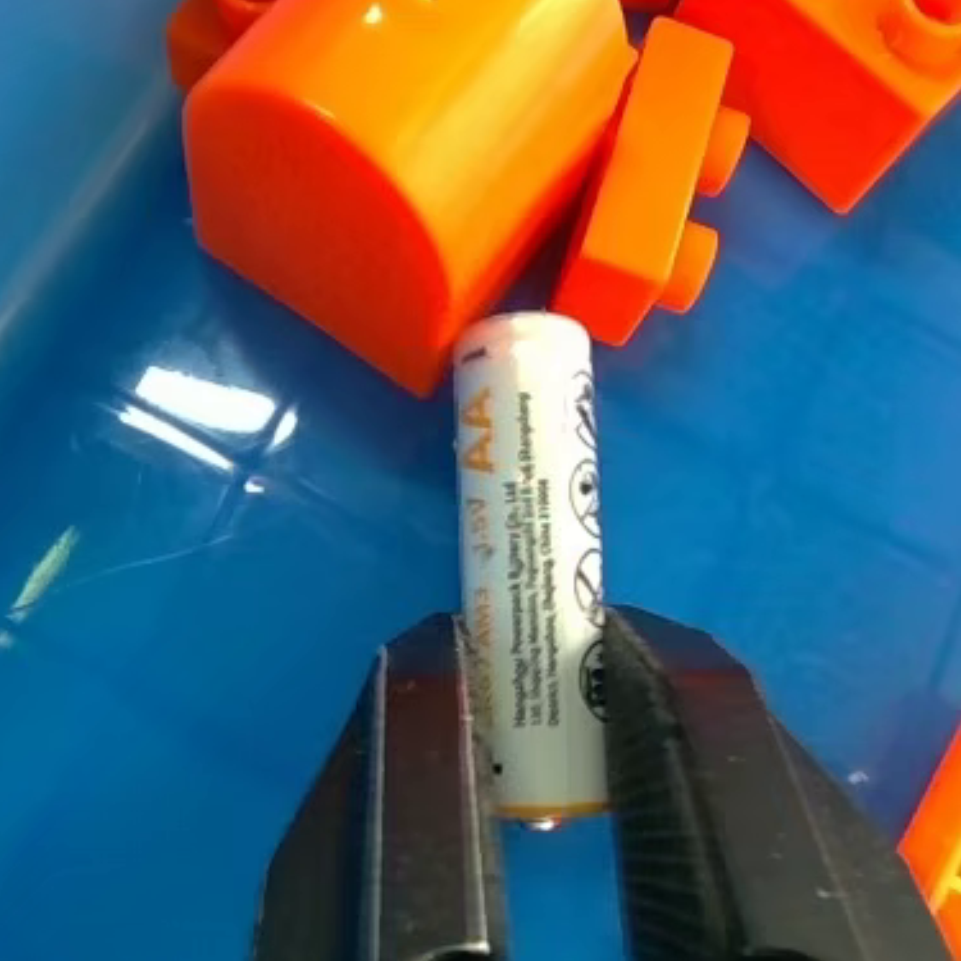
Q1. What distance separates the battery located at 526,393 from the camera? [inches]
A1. around 3.9 in

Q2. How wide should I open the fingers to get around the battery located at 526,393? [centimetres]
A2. around 1.3 cm

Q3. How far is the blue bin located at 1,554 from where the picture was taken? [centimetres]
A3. around 10.0 cm

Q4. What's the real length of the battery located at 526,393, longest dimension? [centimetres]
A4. around 4.9 cm

